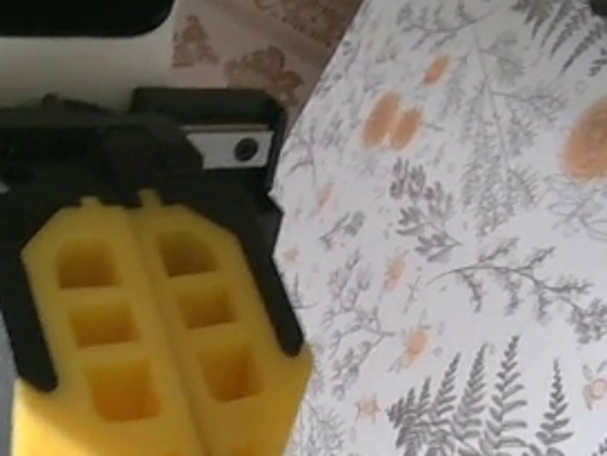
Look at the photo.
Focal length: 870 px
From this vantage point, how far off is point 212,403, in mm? Looks like 133 millimetres.
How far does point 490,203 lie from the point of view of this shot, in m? The depth is 0.43 metres.
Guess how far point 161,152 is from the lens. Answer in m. 0.16 metres from the camera.
